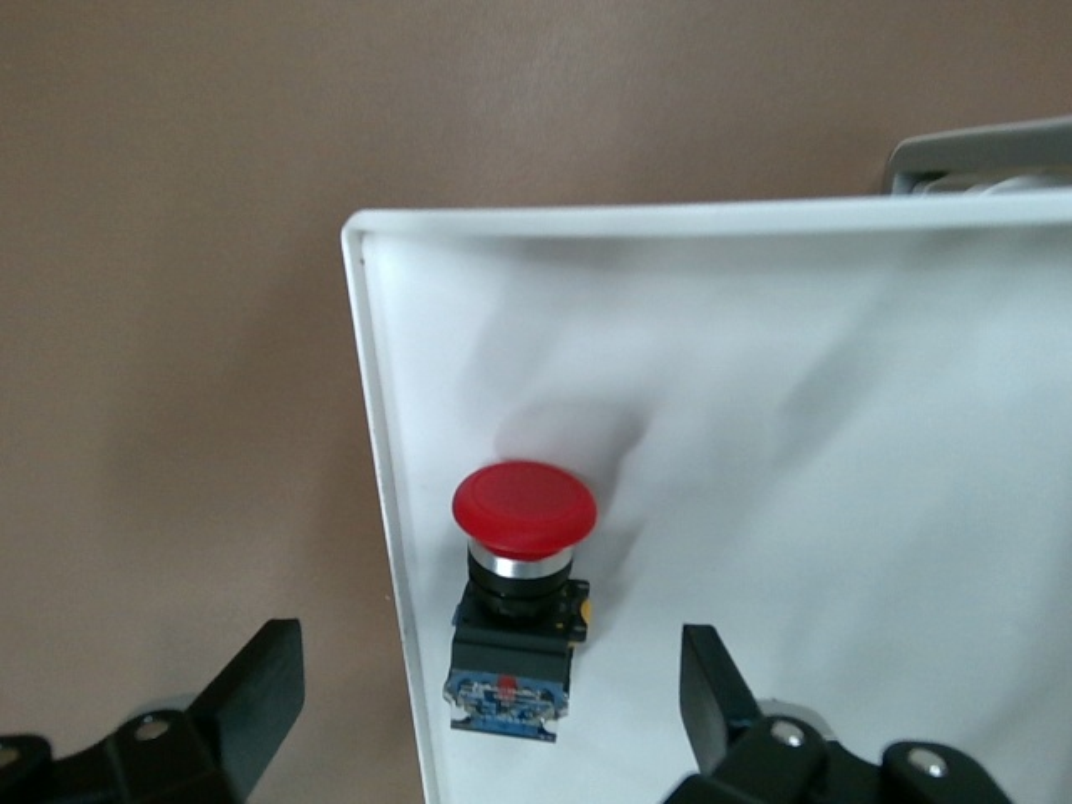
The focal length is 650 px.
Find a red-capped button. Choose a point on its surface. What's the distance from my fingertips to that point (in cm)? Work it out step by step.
Where the fingertips would meet: at (497, 640), depth ≈ 16.4 cm
Red-capped button: at (526, 510), depth ≈ 17.1 cm
Forward = object depth - fingertip depth = 17.1 - 16.4 = 0.7 cm
Right of the fingertips ≈ 0.7 cm
Down from the fingertips ≈ -3.2 cm
Straight-line distance = √(forward² + right² + down²) = √(0.7² + 0.7² + (-3.2)²) = 3.3 cm
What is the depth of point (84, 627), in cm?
42.2
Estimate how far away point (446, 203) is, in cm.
31.0
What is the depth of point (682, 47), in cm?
27.9
